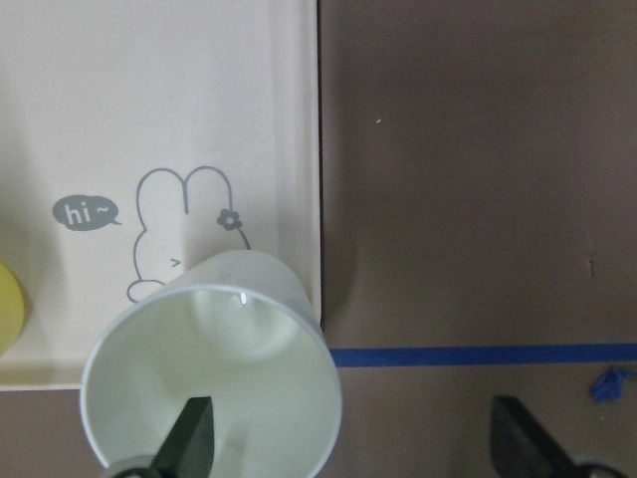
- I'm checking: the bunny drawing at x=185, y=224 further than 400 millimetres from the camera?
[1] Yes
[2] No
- 2
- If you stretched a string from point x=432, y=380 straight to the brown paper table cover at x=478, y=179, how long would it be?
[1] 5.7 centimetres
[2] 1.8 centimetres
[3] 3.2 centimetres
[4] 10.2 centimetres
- 4
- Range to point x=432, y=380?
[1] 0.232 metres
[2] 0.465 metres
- 1
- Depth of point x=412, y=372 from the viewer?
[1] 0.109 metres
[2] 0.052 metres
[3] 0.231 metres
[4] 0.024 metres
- 3
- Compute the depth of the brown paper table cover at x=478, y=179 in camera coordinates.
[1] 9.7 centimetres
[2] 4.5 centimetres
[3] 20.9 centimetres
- 3
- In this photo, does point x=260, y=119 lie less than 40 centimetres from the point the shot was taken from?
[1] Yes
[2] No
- 1
